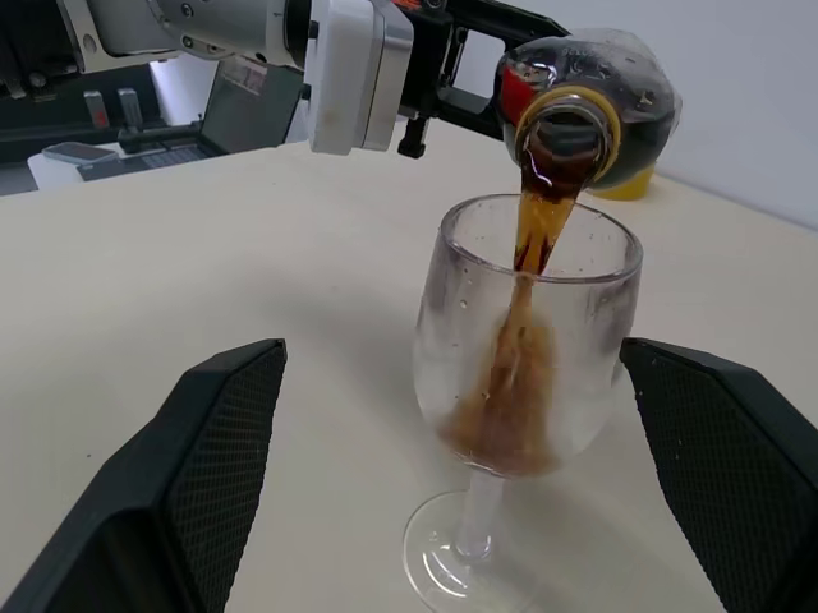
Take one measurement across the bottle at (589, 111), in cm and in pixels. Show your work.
Physical size ~ 4.7 cm
Edge pixels: (570, 35), (608, 186)
Size in pixels = sqrt((608 - 570)**2 + (186 - 35)**2) = 156 px
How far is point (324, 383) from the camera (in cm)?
32.9
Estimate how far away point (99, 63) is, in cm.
23.6
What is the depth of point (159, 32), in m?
0.228
